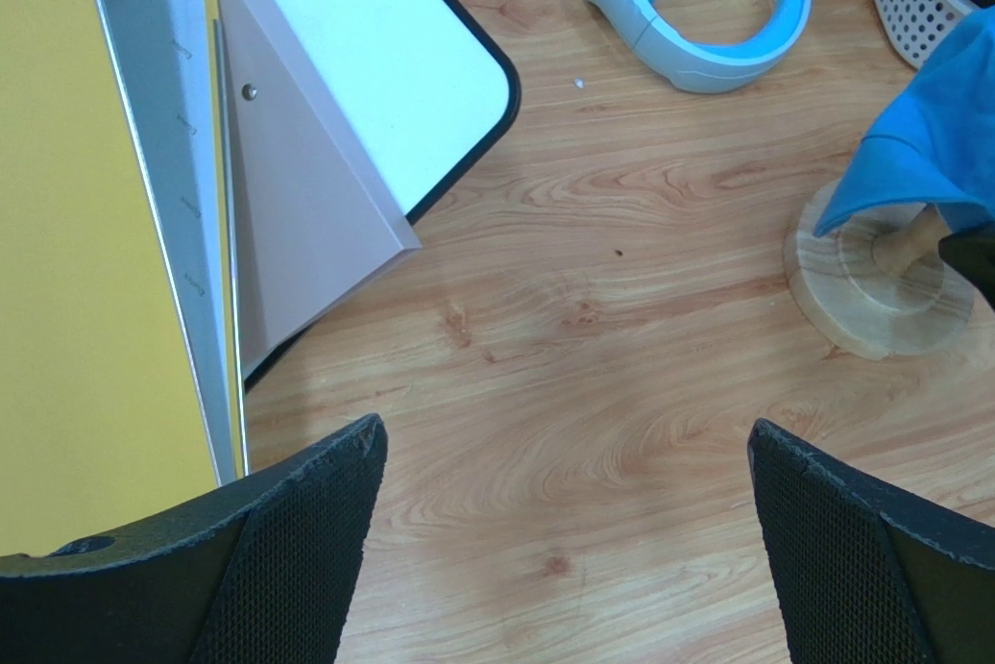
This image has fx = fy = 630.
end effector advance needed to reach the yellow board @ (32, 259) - 12.2 centimeters
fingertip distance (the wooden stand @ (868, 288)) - 39.4 centimeters
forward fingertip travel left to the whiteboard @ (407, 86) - 22.7 centimeters
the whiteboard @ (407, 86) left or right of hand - Left
